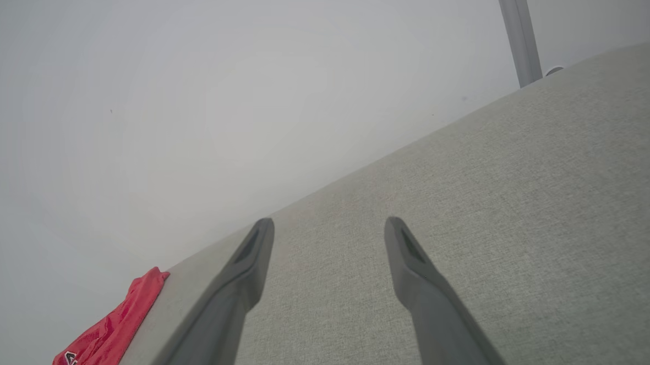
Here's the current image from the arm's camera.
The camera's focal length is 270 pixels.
Estimate depth: the surface at [81, 175]. Answer in m.
=> That's 0.699 m.
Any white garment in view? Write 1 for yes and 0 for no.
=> 0
